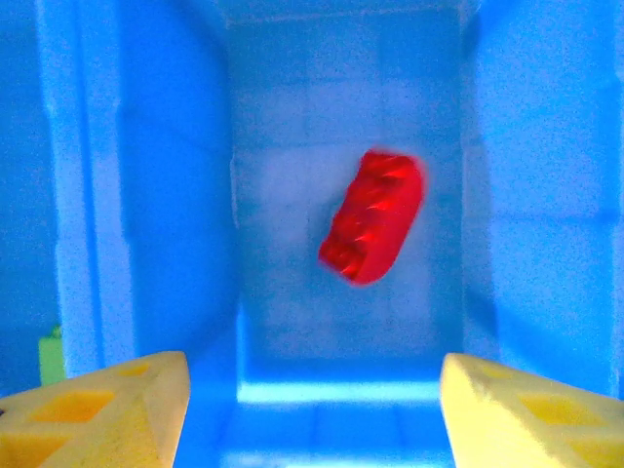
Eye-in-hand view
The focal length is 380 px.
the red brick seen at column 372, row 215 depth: 17.8 cm
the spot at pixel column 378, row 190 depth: 18.1 cm
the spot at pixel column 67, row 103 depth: 10.3 cm
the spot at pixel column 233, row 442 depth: 17.3 cm
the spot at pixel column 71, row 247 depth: 10.5 cm
